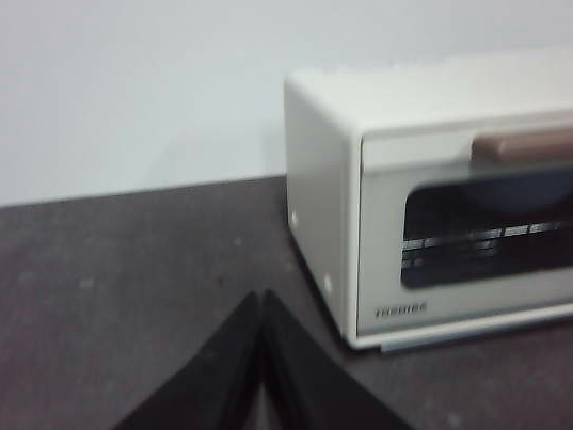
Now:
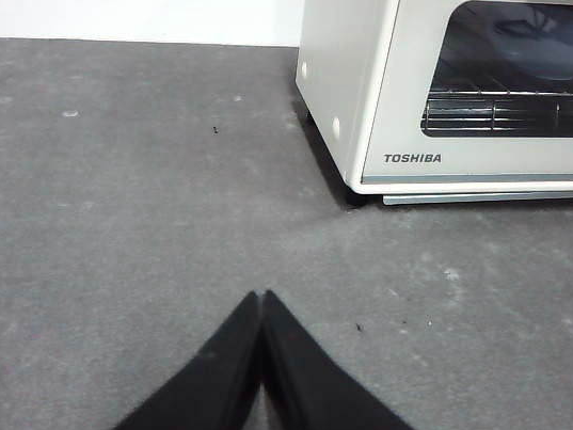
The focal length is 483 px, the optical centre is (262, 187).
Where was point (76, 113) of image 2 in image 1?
[91, 282]
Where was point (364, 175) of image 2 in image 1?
[359, 331]
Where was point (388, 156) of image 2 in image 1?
[378, 311]
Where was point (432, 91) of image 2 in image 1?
[406, 252]
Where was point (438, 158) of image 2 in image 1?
[423, 307]
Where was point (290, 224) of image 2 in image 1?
hidden
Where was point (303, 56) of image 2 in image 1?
[291, 201]
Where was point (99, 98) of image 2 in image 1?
[112, 261]
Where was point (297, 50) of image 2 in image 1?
[287, 178]
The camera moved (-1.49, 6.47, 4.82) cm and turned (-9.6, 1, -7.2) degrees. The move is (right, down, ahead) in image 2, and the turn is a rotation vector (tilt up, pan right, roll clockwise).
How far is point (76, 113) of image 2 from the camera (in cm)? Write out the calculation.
Same point in image 1: (91, 282)
Lens distortion: small
With the camera's turn undone = (91, 282) rotated by (9.6, -1, 7.2) degrees = (79, 178)
Disparity in y = 178 - 113 = 65 px
Pixels from centre = 178 - 187 = -9 px
Depth = (focal length × move down - pixels from centre × move ahead) / disparity = (483 × 6.47 - (-9) × 4.82) / 65 = (3125.01 - (-43.38)) / 65 = 3168.39 / 65 = 48.7 cm
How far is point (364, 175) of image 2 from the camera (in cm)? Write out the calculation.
Same point in image 1: (359, 331)
Lens distortion: small
With the camera's turn undone = (359, 331) rotated by (9.6, -1, 7.2) degrees = (334, 256)
Disparity in y = 256 - 175 = 81 px
Pixels from centre = 256 - 187 = 69 px
Depth = (focal length × move down - pixels from centre × move ahead) / disparity = (483 × 6.47 - 69 × 4.82) / 81 = (3125.01 - 332.58) / 81 = 2792.43 / 81 = 34.5 cm
